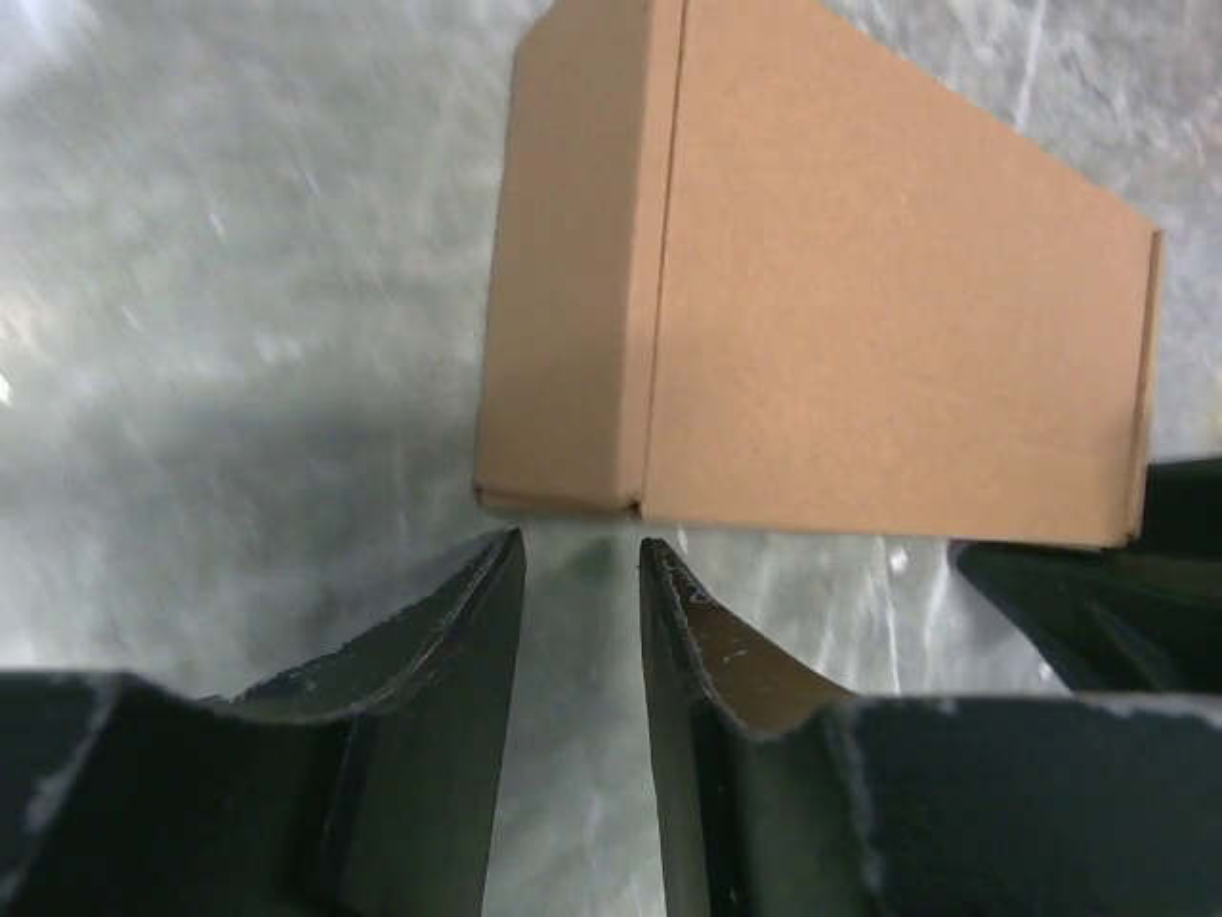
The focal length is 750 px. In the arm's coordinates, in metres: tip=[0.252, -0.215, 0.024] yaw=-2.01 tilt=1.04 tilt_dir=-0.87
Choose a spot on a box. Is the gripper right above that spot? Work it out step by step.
Box: at (799, 297)
Spot straight below the gripper: (544, 546)
Offset right in the picture ≈ 0.026 m
Offset up in the picture ≈ 0.049 m
Picture right, in the arm's axes = (cos(yaw), sin(yaw)) = (cos(-2.01), sin(-2.01)) = (-0.425, -0.905)
Picture up, in the arm's axes = (-sin(yaw), cos(yaw)) = (0.905, -0.425)
Move = offset right × picture right + offset up × picture up = 0.026 × (-0.425, -0.905) + 0.049 × (0.905, -0.425) = (0.033, -0.044) m
Target = tip + move = (0.252, -0.215) + (0.033, -0.044) = (0.285, -0.259) m
Length of the move = √(0.033² + (-0.044)²) = 0.055 m
Lined up (within 0.02 m)? 0.055 ≥ 0.02, so no
